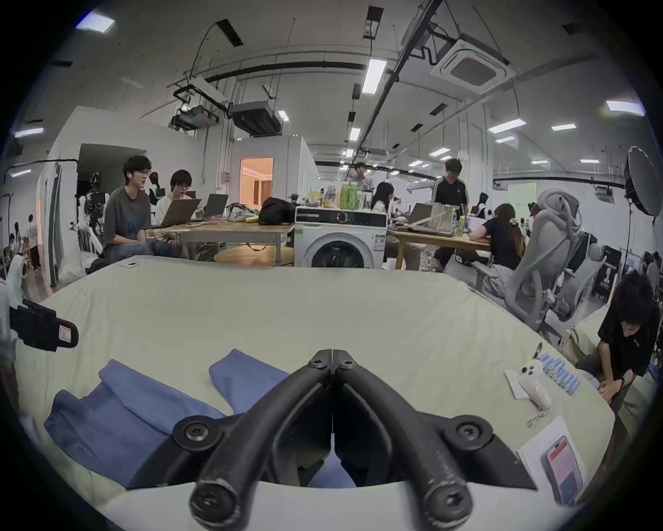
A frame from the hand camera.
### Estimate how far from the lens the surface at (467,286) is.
2.6 feet.

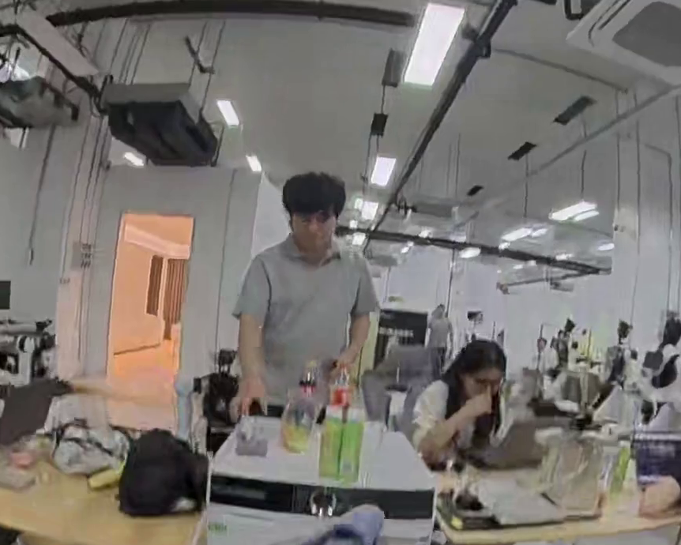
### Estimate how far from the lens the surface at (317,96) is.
23.9 feet.

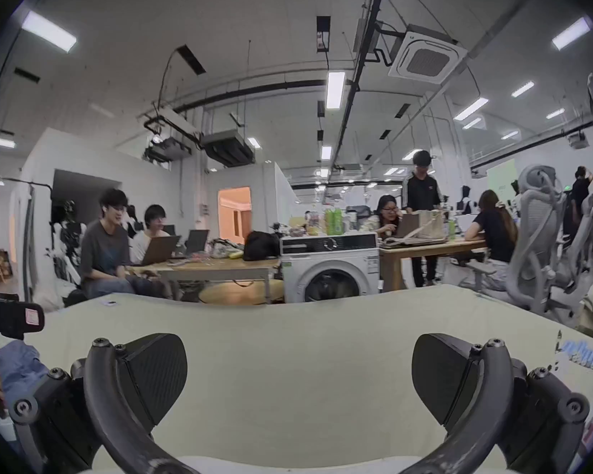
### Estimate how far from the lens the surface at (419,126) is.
18.0 feet.

